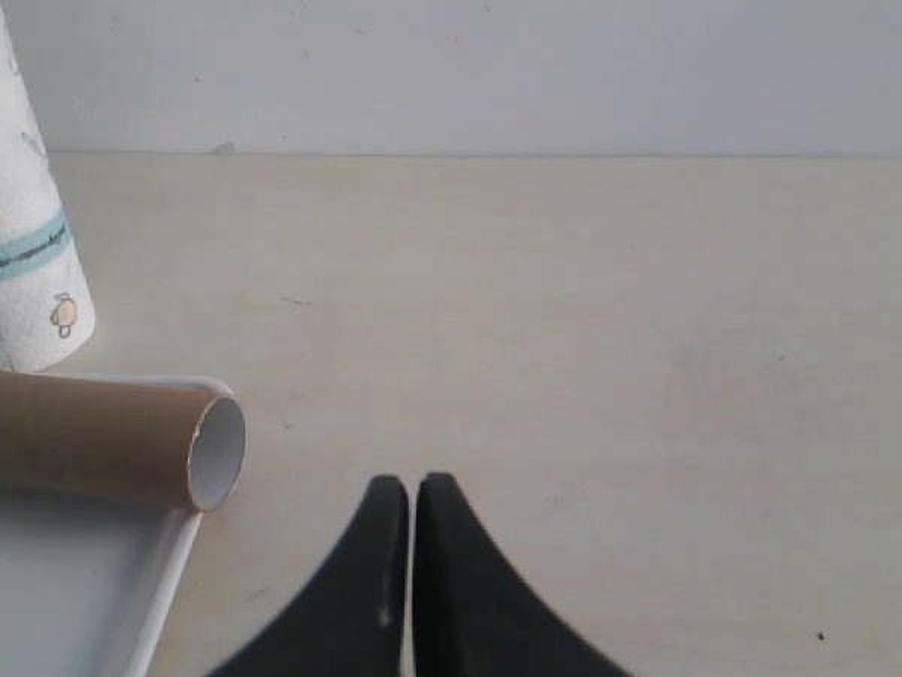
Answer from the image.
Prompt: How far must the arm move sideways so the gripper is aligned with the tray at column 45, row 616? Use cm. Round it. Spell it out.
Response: Fifteen centimetres left

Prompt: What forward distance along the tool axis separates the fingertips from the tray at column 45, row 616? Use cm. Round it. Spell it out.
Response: Fourteen centimetres

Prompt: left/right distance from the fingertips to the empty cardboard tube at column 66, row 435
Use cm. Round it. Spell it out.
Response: Fourteen centimetres left

